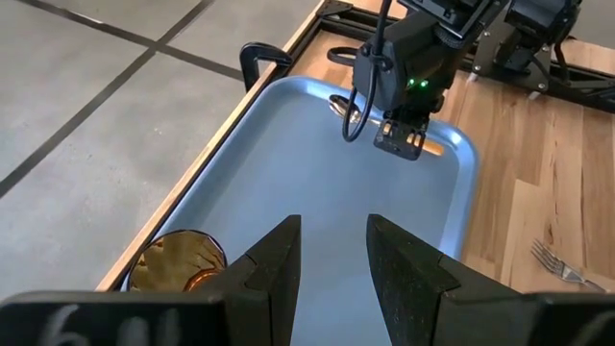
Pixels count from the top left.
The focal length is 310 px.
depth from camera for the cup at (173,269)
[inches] 11.2 in
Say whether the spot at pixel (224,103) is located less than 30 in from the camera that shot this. No
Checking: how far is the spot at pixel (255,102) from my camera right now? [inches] 19.9 in
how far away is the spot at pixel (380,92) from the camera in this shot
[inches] 12.0 in
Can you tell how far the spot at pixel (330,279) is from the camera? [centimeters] 38.7 cm
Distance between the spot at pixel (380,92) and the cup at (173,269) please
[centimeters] 25.8 cm
